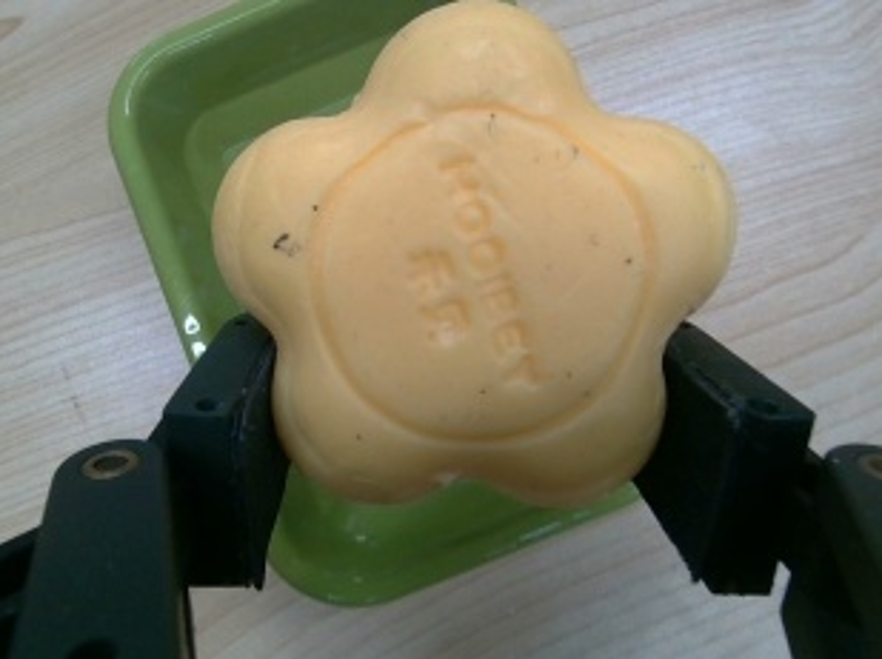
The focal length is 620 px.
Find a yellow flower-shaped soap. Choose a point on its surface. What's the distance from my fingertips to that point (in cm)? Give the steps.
Where the fingertips would meet: at (446, 353), depth ≈ 11.2 cm
Yellow flower-shaped soap: at (478, 232), depth ≈ 6.5 cm
Forward = object depth - fingertip depth = 6.5 - 11.2 = -4.7 cm
Right of the fingertips ≈ -0.1 cm
Down from the fingertips ≈ -1.3 cm
Total distance = √(forward² + right² + down²) = √((-4.7)² + (-0.1)² + (-1.3)²) = 4.9 cm
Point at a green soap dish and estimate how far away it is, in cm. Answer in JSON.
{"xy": [264, 64], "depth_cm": 15.4}
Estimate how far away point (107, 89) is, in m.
0.17
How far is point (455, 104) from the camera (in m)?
0.06
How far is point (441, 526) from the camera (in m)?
0.13
